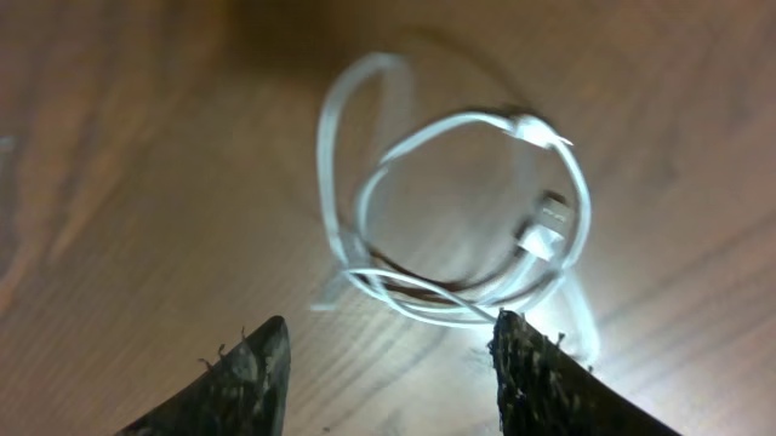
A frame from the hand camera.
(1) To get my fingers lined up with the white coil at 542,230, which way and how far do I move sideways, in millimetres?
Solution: Right: 73 millimetres
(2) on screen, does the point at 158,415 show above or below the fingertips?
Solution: Below
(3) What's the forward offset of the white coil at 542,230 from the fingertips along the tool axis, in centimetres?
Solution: 9.3 centimetres
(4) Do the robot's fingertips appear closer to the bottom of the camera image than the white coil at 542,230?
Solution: Yes
